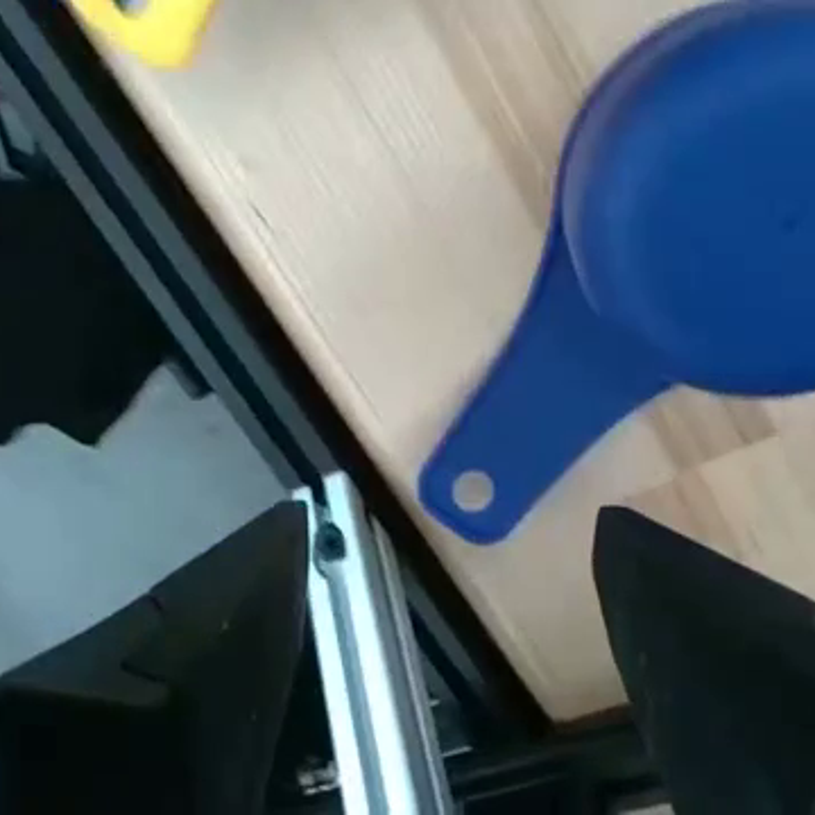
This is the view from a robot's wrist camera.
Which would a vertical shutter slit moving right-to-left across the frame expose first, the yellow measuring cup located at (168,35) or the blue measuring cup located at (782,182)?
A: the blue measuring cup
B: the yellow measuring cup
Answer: A
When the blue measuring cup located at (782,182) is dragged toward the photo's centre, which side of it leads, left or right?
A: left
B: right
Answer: A
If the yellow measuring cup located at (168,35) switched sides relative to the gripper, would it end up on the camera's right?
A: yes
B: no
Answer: A
